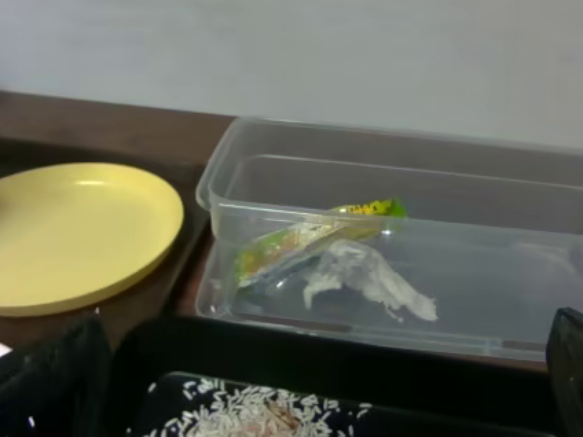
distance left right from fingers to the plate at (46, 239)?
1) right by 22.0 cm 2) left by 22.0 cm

2)

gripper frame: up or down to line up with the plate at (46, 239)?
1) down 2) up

1)

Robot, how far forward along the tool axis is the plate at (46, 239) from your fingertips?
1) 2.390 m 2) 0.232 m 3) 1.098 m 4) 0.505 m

2)

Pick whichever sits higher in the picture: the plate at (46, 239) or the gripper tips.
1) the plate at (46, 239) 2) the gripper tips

1)

